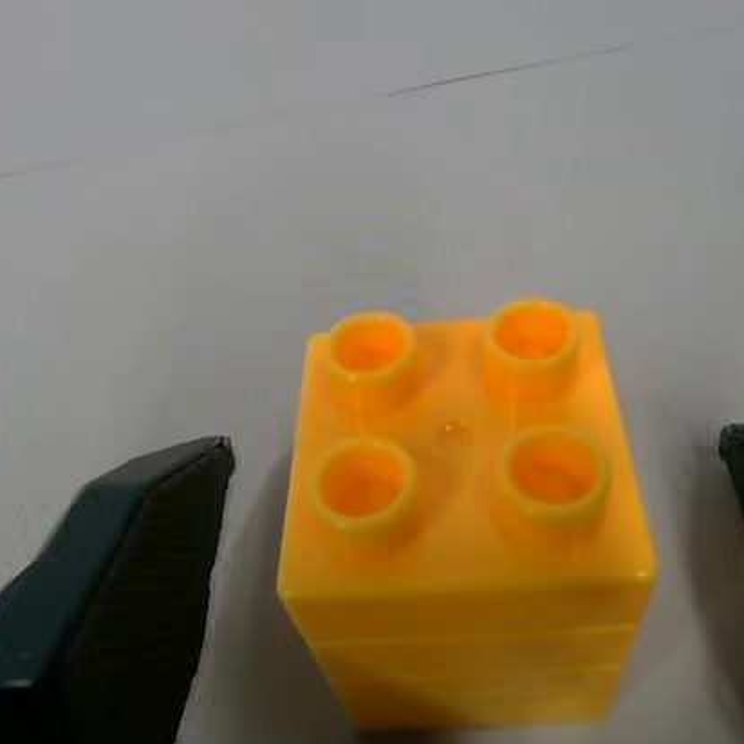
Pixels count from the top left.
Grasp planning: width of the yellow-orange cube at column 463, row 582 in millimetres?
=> 34 millimetres
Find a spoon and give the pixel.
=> I can't tell, because I don't see any spoon.
